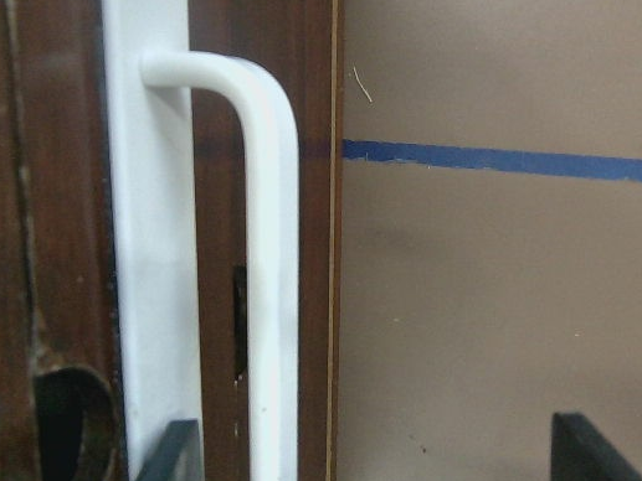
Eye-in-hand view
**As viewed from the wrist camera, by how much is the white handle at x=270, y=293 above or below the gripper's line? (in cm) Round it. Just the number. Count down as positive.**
-5

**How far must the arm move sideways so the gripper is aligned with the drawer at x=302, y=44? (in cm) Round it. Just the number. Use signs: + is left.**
+2

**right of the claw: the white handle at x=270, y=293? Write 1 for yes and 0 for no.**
0

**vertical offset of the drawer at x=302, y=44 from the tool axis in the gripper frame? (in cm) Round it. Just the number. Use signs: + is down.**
-12

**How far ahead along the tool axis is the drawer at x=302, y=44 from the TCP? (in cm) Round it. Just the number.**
8

